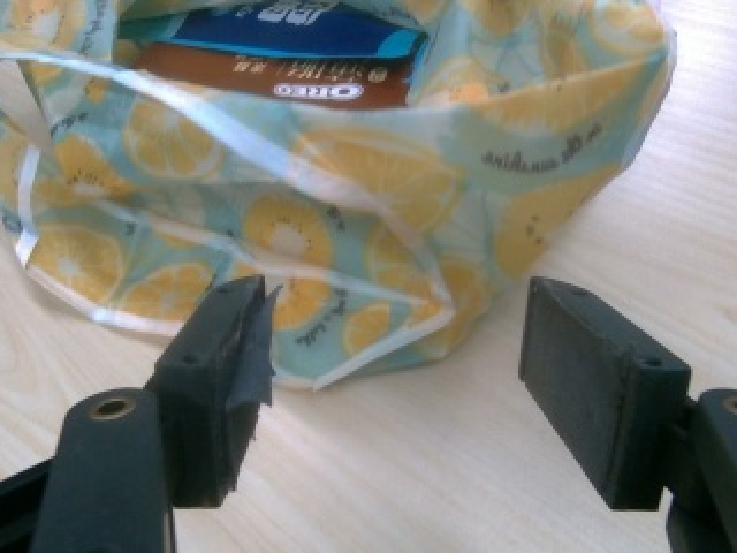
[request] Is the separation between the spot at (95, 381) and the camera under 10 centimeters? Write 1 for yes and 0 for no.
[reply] 0
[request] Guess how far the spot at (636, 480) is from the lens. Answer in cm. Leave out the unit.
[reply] 7
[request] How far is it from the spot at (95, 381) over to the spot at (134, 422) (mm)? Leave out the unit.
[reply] 176
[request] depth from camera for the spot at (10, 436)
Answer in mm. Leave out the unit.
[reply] 198
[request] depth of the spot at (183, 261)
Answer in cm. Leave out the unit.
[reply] 22
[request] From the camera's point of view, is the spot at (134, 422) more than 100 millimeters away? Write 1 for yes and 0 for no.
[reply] 0
